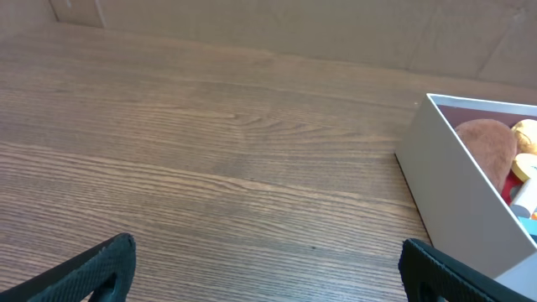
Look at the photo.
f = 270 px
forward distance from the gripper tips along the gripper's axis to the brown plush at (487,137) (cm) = 18.8
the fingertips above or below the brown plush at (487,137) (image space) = below
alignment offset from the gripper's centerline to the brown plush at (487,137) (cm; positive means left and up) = -22.6, -3.7
